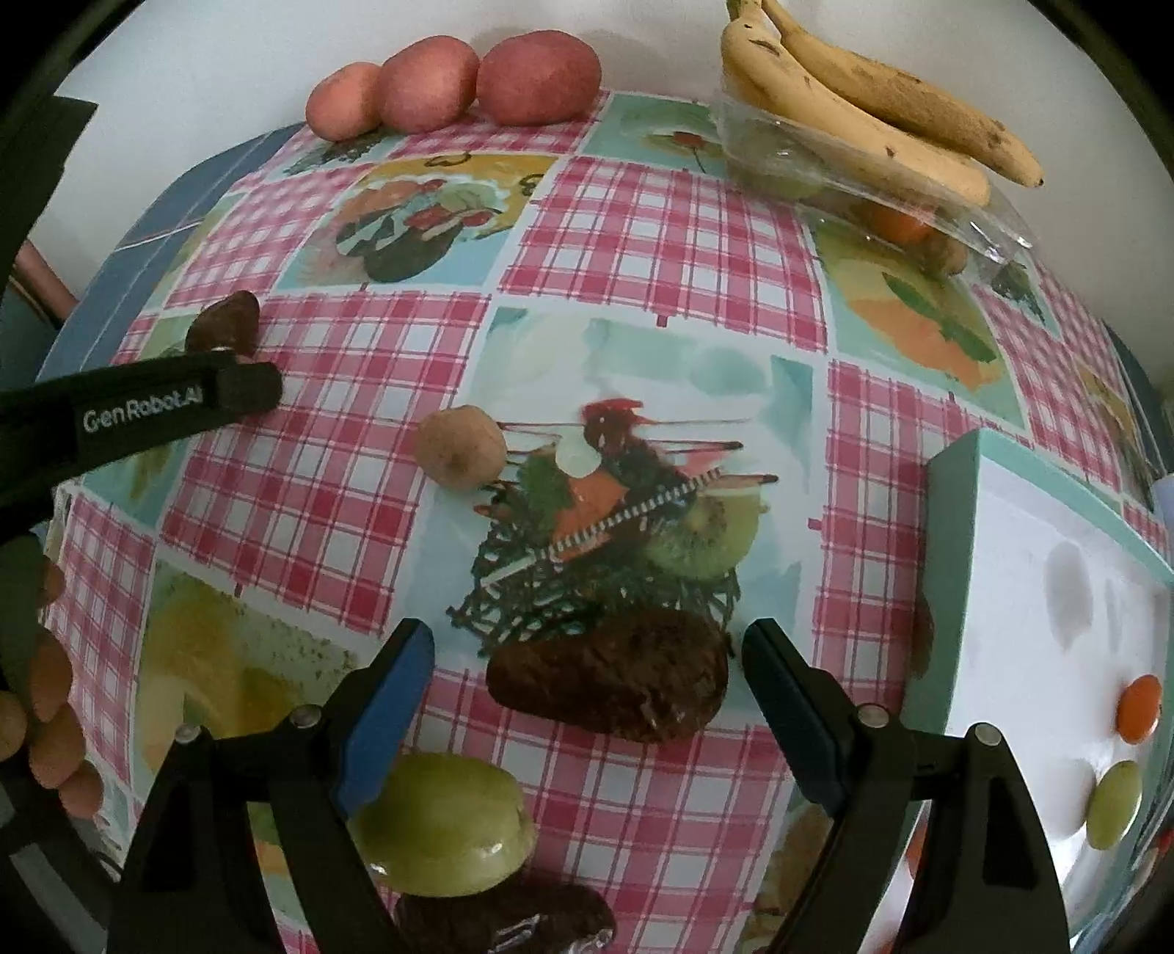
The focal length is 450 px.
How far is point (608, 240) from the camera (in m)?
0.158
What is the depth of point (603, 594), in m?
0.121
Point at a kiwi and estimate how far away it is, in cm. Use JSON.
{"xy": [706, 541], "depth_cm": 12.5}
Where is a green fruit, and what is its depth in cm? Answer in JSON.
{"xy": [446, 829], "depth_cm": 7.2}
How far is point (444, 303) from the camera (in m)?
0.150
